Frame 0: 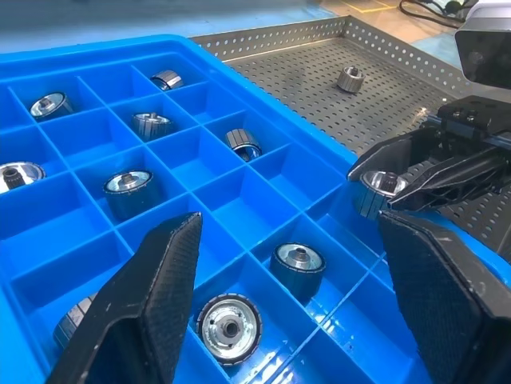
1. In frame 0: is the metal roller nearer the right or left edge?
right
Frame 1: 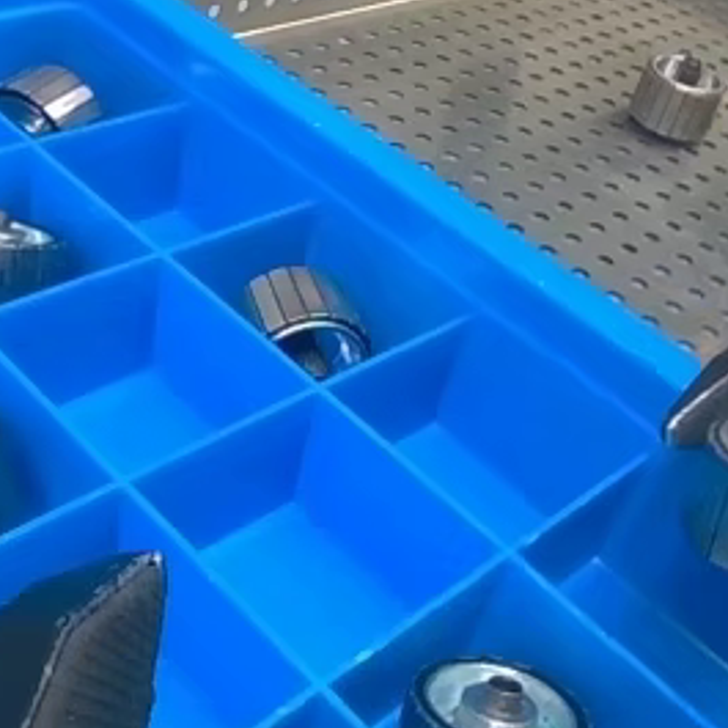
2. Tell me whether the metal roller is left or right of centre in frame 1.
right
